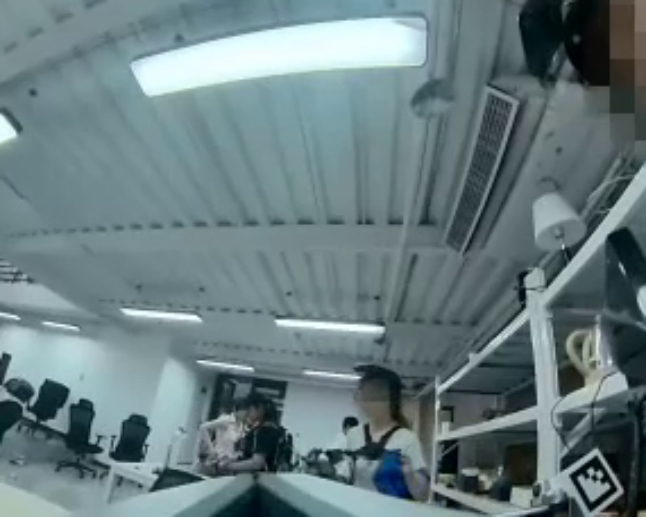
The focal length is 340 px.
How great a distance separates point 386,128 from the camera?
201.4 cm

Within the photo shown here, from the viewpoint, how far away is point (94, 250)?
315.2 centimetres

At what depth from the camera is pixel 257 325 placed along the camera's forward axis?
191.01 inches

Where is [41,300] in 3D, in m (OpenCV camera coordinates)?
(-4.439, 0.586, 4.252)

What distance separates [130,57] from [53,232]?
9.105 ft

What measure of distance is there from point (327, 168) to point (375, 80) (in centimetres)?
70.6

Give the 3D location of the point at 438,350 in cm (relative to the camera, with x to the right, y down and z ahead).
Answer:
(181.5, 137.6, 520.2)

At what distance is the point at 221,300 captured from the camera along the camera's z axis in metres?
4.447

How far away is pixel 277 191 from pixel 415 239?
1.110 metres

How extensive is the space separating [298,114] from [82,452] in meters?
5.471

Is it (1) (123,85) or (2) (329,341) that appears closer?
(1) (123,85)

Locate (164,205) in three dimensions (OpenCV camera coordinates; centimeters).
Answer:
(-135.1, -49.2, 274.4)

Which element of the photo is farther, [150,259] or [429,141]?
[150,259]

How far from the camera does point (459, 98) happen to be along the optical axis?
1.794m

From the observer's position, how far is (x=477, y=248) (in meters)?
2.462

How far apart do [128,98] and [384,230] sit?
2055 millimetres

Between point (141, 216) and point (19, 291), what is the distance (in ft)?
12.090

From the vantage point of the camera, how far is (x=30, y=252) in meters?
3.422

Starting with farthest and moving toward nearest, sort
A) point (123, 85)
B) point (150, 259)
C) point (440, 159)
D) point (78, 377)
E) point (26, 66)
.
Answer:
point (78, 377) > point (150, 259) > point (440, 159) > point (123, 85) > point (26, 66)

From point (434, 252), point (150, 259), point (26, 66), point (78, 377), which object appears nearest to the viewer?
point (26, 66)

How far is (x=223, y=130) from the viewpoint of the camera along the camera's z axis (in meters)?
2.061

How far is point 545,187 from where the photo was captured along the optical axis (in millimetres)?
1790

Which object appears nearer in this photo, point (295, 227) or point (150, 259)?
point (295, 227)
